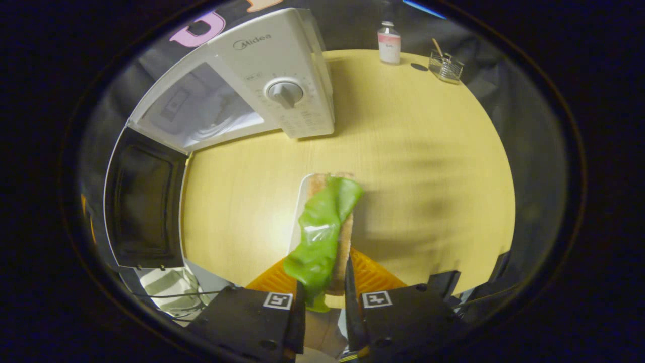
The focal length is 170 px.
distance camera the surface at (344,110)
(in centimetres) 28 centimetres
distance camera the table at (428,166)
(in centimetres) 22 centimetres
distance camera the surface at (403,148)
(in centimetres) 24 centimetres
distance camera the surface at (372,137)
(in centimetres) 26 centimetres
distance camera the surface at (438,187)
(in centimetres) 21 centimetres
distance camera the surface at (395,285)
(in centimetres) 7 centimetres
